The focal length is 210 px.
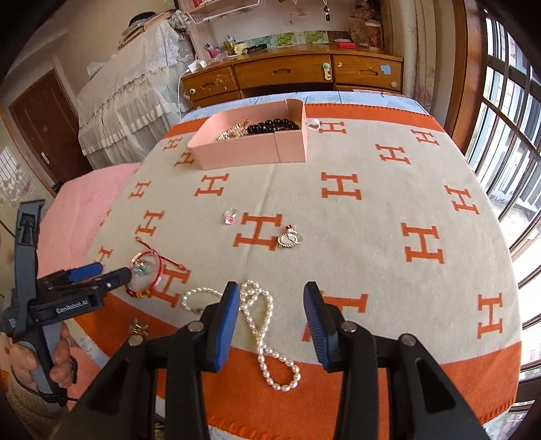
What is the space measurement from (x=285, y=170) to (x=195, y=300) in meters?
0.193

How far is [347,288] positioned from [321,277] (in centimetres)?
2.5

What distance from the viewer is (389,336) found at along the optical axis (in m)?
0.132

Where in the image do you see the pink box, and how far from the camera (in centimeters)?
[250, 149], 26.3 centimeters

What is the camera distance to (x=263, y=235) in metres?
0.213

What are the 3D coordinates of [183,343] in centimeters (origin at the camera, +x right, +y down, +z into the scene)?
(-3.3, 4.1, 6.5)

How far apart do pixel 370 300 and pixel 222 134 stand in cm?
35.3

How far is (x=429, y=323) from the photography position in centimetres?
12.6

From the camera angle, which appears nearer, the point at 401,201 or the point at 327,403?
the point at 327,403

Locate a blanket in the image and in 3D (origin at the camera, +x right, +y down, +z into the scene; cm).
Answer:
(389, 217), at (12.4, -1.7, 19.3)

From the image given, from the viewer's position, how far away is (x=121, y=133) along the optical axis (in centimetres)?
113.4

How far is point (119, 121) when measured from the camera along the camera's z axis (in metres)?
1.057

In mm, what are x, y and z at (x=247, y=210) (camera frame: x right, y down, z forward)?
(-28, -27, 237)

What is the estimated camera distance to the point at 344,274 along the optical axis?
17.2 centimetres

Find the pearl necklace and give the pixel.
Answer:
[260, 325]

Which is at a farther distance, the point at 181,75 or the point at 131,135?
the point at 131,135

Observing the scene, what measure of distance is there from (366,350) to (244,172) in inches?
10.39

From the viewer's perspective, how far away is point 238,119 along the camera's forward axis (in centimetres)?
34.6

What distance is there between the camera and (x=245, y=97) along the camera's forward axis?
96.9cm
